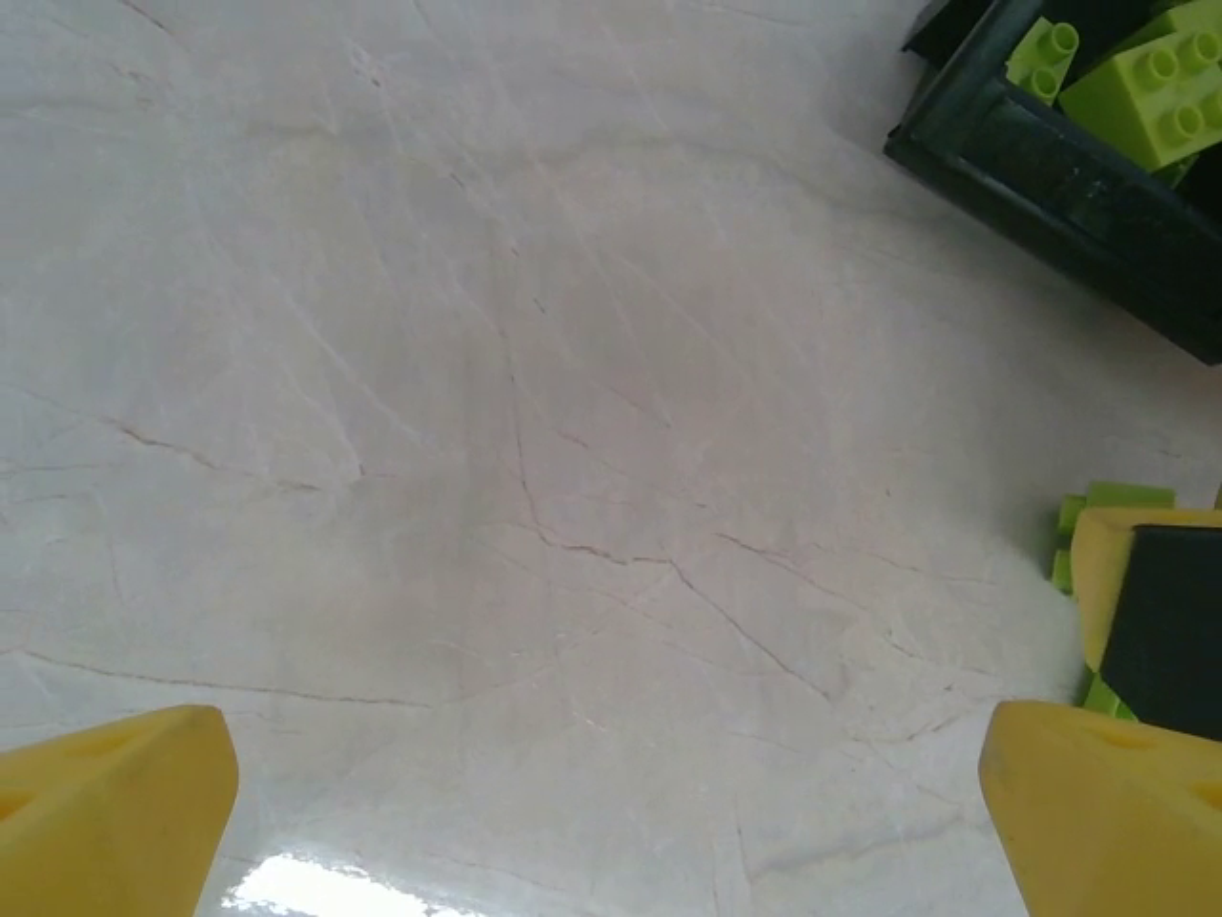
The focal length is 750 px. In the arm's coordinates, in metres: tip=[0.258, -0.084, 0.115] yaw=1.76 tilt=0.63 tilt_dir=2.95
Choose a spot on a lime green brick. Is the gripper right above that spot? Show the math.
Lime green brick: at (1152, 100)
Spot straight below the gripper: (499, 651)
Offset right in the image ~ 0.161 m
Offset up in the image ~ 0.139 m
Image right, in the arm's axes = (cos(yaw), sin(yaw)) = (cos(1.76), sin(1.76)) = (-0.188, 0.982)
Image up, in the arm's axes = (-sin(yaw), cos(yaw)) = (-0.982, -0.188)
Move = offset right * image right + offset up * image up = 0.161 * (-0.188, 0.982) + 0.139 * (-0.982, -0.188) = (-0.167, 0.132) m
Goal = tip + move = (0.258, -0.084) + (-0.167, 0.132) = (0.091, 0.048) m
Length of the move = sqrt((-0.167)**2 + 0.132**2) = 0.213 m
Lined up (within 0.02 m)? 0.213 >= 0.02, so no
